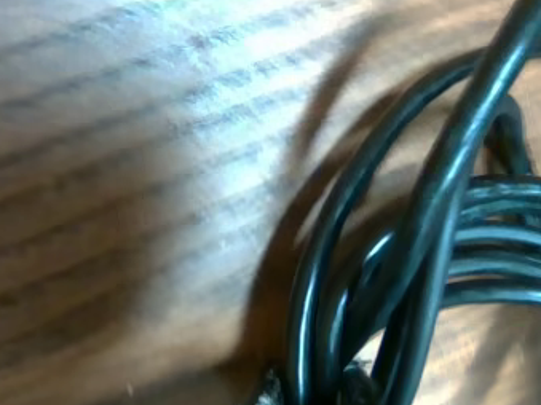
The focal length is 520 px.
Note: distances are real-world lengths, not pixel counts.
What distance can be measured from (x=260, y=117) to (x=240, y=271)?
0.029 metres

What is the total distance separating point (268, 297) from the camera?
10.1 centimetres

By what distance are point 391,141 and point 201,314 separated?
49mm

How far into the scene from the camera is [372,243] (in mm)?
96

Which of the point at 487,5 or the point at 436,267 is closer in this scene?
the point at 436,267

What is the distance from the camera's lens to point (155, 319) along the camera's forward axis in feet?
0.310

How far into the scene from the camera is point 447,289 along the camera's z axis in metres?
0.097

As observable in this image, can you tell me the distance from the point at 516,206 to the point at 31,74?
0.088m

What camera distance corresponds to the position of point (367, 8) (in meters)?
0.100

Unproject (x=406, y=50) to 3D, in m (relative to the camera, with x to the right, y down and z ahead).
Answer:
(0.028, -0.031, 0.104)

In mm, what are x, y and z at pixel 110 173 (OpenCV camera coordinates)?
(-26, -5, 89)

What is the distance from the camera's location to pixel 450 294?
0.096 metres

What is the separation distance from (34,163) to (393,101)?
6.6 centimetres

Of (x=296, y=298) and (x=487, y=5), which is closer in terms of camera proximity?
(x=296, y=298)

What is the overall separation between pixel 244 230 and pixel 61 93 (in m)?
0.038

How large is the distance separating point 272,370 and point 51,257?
41 mm

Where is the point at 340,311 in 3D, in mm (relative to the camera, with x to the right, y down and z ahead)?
(12, 19, 89)

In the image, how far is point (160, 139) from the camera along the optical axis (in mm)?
91

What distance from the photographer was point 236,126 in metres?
0.095

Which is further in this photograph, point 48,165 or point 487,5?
point 487,5

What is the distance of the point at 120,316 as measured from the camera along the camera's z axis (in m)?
0.092
